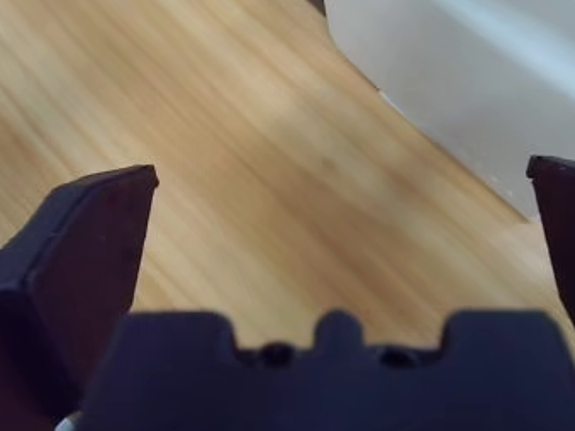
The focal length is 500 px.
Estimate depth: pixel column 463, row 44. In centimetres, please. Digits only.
19.4
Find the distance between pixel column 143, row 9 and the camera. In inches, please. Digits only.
13.9
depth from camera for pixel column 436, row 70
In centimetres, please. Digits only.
23.1
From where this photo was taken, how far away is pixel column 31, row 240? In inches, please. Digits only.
3.4
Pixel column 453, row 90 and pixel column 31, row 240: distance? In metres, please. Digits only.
0.201
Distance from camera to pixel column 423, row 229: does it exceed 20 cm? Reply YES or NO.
YES
